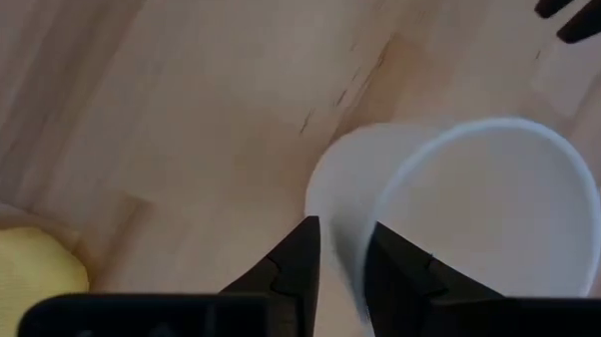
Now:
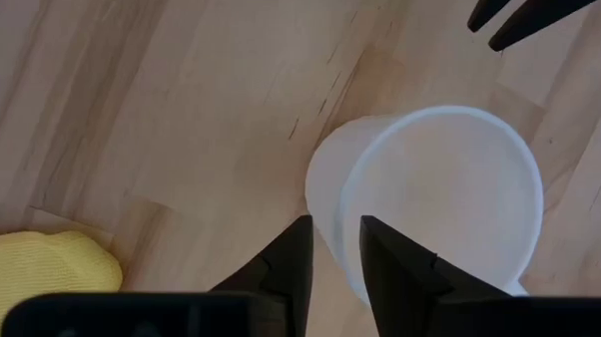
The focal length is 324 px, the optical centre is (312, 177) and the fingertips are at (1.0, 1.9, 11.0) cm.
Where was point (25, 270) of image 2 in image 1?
out of view
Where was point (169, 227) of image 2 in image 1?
[150, 227]
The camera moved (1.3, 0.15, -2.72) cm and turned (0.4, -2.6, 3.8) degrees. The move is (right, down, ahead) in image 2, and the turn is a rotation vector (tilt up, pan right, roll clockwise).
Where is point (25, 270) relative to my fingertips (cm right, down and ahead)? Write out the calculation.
In image 1: out of view, so can't triangulate
Estimated depth ≈ 16.5 cm
Right of the camera ≈ -14.8 cm
Down from the camera ≈ 4.8 cm
From the fingertips = (right, down, depth) - fingertips = (-14.8, 4.8, 16.5) - (1.0, 1.9, 11.0) = (-15.8, 2.9, 5.5) cm
Between the fingers? no
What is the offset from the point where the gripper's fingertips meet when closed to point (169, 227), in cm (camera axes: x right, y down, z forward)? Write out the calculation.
In image 1: (150, 227)
Lens distortion: small
Without the rotation = (150, 227) rotated by (-0.4, 2.6, -3.8) degrees = (171, 238)
Disparity in y = 238 - 227 = 11 px
Pixels from centre = 238 - 177 = 61 px
Depth = (focal length · move down - pixels from centre · move ahead) / disparity = (324 · 0.15 - 61 · (-2.72)) / 11 = (48.6 - (-165.92)) / 11 = 214.52 / 11 = 19.5 cm
Right of the camera = (x - centre x) · depth / focal length = (169 - 312) · 19.5 / 324 = -8.6 cm
Down from the camera = (y - centre y) · depth / focal length = (227 - 177) · 19.5 / 324 = 3.0 cm
From the fingertips = (right, down, depth) - fingertips = (-8.6, 3.0, 19.5) - (1.0, 1.9, 11.0) = (-9.6, 1.1, 8.5) cm
Between the fingers? no
